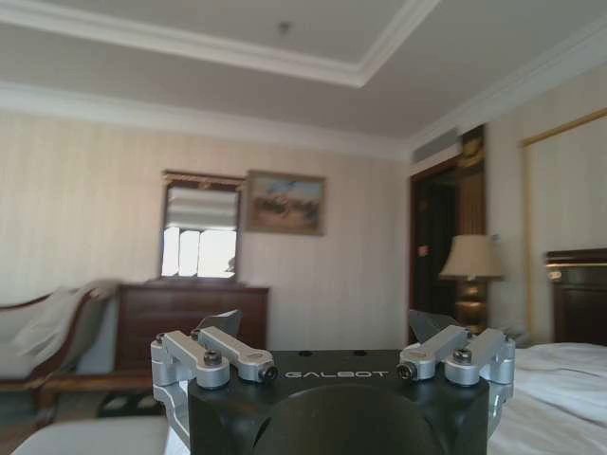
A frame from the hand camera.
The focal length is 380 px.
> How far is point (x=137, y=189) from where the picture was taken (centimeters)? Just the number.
340.2
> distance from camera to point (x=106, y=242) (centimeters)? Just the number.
328.2
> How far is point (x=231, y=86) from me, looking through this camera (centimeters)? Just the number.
310.3
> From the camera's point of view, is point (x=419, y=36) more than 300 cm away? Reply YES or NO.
NO
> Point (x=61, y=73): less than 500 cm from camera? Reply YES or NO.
YES
